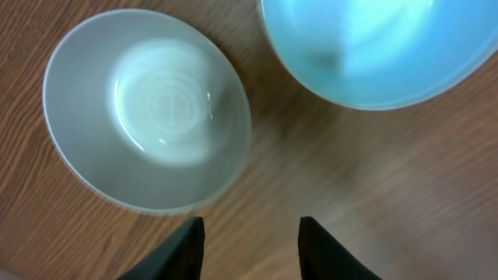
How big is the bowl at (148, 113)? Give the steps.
True span ≈ 13.0 cm
Opposite edges: (68, 33), (225, 190)
Apparent span = √((225 − 68)² + (190 − 33)²) = 222 px
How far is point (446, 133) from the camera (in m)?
0.18
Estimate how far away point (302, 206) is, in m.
0.21
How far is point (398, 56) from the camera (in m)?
0.16
